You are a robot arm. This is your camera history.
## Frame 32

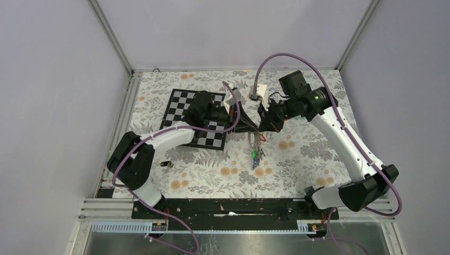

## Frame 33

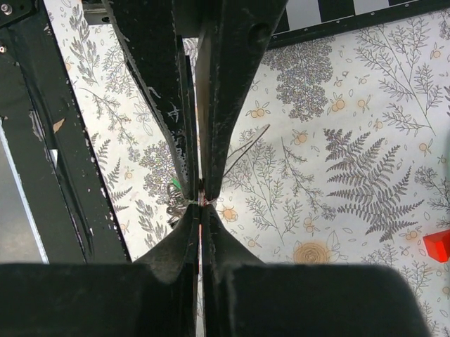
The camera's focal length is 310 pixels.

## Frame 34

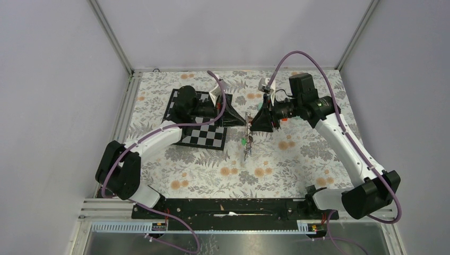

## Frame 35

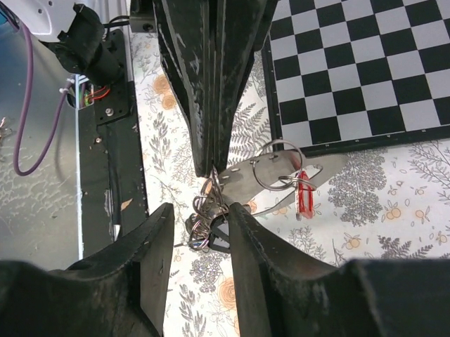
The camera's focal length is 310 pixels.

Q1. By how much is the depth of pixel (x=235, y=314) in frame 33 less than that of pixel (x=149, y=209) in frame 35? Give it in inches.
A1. 17.0

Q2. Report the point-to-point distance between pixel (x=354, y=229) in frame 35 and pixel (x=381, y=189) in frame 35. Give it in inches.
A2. 2.4

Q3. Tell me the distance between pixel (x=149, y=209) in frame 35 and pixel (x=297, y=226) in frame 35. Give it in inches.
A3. 8.7

